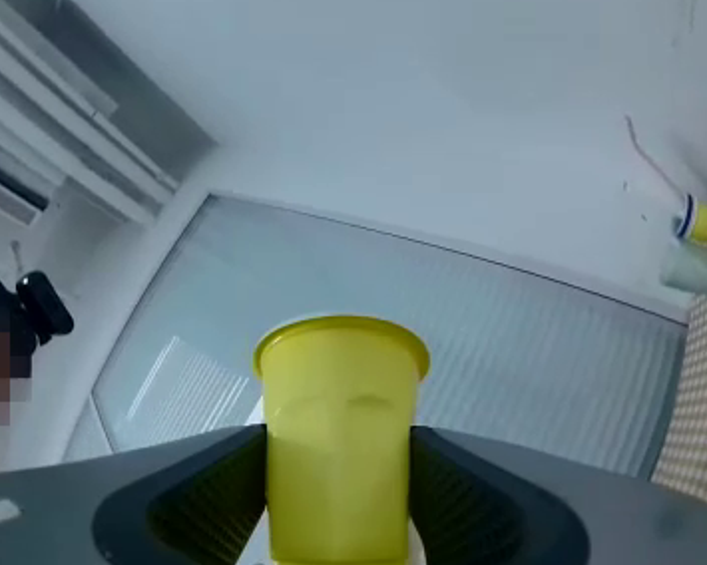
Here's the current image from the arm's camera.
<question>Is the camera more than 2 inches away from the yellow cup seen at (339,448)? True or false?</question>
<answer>true</answer>
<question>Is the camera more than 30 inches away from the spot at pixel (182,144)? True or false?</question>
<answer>true</answer>
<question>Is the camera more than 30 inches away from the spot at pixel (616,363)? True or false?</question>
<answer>false</answer>
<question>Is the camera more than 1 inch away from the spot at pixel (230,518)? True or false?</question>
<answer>true</answer>
